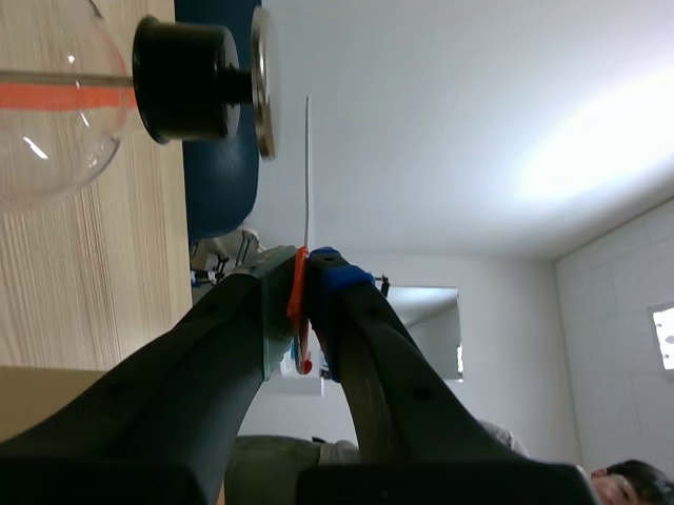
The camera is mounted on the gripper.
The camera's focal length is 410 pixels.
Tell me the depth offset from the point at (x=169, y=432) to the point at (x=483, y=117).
The point at (x=483, y=117) is 1.27 m farther back.
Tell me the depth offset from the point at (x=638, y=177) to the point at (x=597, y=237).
The point at (x=597, y=237) is 0.60 m farther back.
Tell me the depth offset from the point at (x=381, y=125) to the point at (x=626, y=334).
The point at (x=626, y=334) is 0.62 m farther back.
